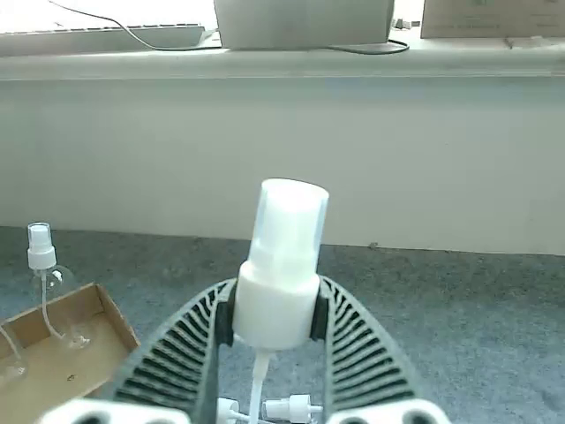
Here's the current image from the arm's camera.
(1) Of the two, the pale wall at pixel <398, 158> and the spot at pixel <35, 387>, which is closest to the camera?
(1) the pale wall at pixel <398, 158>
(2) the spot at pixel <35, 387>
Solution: 2
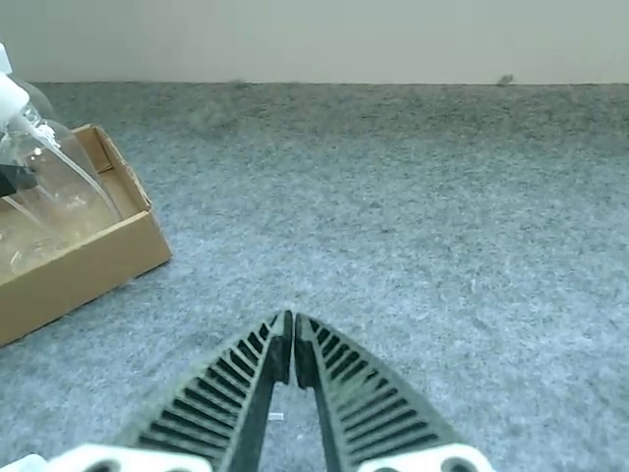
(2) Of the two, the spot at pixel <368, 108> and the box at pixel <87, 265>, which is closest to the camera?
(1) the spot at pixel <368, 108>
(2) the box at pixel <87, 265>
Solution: 2
